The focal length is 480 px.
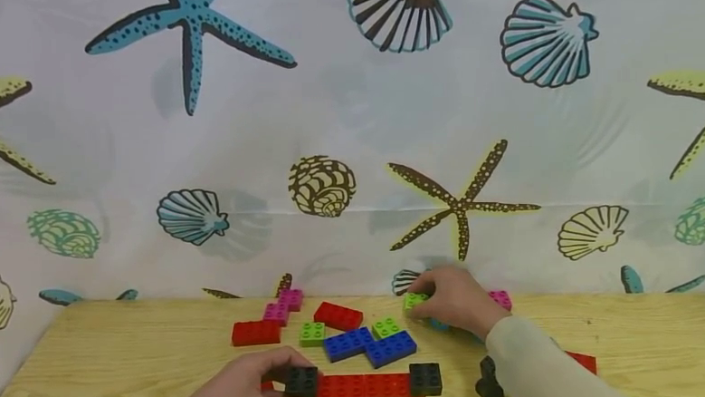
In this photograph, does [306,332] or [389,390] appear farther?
[306,332]

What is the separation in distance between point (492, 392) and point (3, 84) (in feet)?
2.076

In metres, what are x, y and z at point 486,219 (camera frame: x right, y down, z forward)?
(0.178, 0.030, 0.627)

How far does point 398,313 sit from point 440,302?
113 millimetres

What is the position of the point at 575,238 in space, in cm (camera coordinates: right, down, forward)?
(30.9, 6.2, 64.9)

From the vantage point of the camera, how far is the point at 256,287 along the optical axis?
726mm

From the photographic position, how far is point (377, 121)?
543mm

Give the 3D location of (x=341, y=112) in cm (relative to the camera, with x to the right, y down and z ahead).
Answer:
(-1.2, -10.3, 53.5)

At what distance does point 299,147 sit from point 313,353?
0.313 meters

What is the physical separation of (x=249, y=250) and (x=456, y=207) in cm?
29.3

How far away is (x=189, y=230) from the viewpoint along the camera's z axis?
647mm

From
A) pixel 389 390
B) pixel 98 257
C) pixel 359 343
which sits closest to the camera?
pixel 389 390

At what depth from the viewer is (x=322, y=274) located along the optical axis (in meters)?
0.706

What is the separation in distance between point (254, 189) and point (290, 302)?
211 millimetres

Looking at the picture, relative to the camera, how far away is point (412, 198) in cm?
60.8

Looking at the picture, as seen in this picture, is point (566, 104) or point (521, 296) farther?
point (521, 296)

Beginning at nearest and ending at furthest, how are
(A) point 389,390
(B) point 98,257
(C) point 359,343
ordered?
1. (A) point 389,390
2. (C) point 359,343
3. (B) point 98,257

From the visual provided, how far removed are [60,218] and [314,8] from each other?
1.456ft

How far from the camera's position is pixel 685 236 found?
2.089 ft

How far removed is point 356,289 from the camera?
72.6 cm

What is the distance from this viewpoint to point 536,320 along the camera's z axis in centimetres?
67.5

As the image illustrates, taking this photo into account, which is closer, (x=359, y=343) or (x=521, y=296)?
(x=359, y=343)

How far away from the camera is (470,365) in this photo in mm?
605
